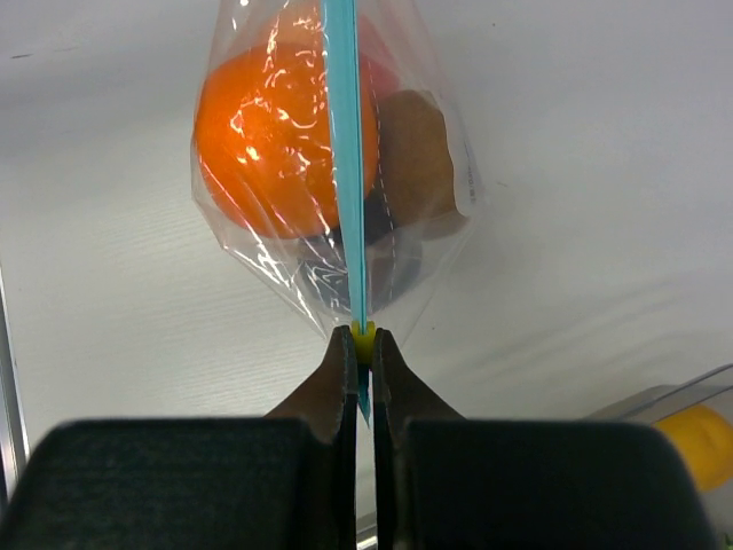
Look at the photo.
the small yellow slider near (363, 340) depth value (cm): 13.0
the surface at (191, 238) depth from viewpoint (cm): 34.2
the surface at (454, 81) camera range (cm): 35.1
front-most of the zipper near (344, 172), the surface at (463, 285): zipper near (344, 172)
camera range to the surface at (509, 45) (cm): 35.4
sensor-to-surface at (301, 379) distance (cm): 33.4
